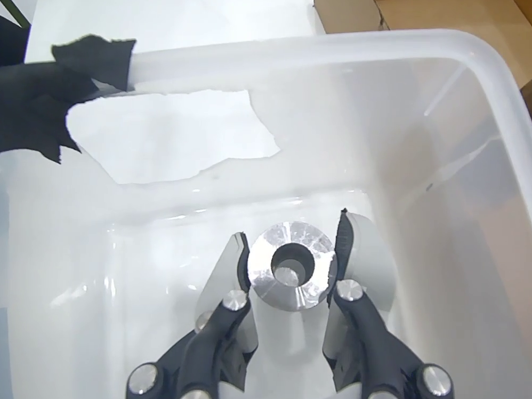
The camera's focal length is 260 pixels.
The image puts the bin at a depth of 0.071 m.
The silver bushing is roughly 0.034 m across.
From the look of it, the silver bushing is 0.102 m from the camera.
